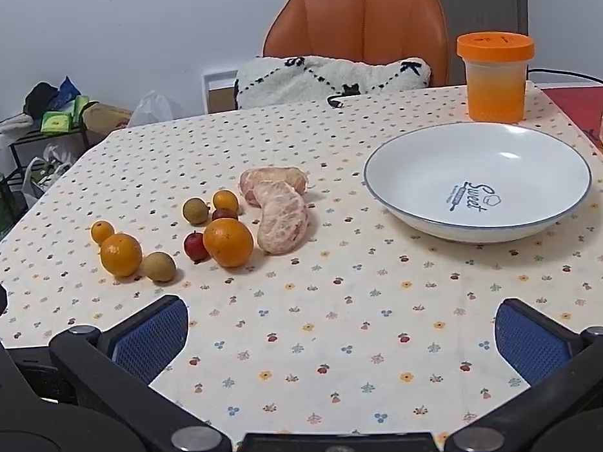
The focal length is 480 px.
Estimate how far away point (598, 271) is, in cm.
32.6
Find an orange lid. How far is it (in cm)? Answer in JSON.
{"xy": [473, 46], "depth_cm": 55.3}
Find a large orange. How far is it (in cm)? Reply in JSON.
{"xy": [226, 238], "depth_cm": 37.6}
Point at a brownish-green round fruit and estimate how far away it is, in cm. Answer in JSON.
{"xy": [194, 211], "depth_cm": 45.2}
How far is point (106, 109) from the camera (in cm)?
181.5
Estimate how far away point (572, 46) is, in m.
1.460
